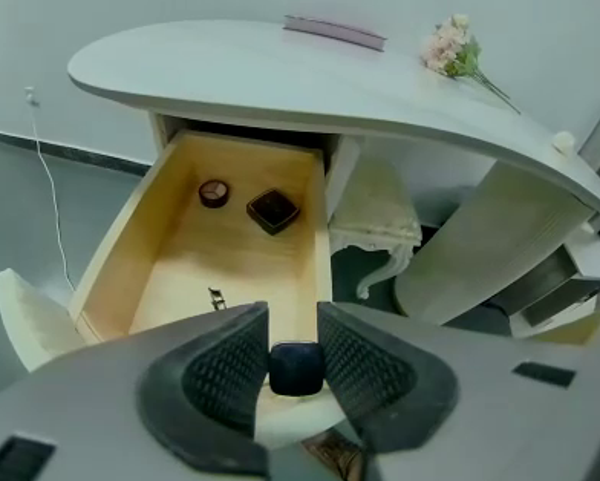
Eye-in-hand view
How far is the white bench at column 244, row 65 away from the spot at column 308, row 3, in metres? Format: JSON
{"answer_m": 0.530}
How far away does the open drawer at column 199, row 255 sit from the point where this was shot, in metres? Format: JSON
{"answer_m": 0.309}
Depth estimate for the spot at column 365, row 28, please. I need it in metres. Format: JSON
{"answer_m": 0.457}
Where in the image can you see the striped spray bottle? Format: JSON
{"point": null}
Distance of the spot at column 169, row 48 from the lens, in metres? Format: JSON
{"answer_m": 0.181}
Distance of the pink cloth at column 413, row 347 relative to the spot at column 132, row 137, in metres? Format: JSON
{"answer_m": null}
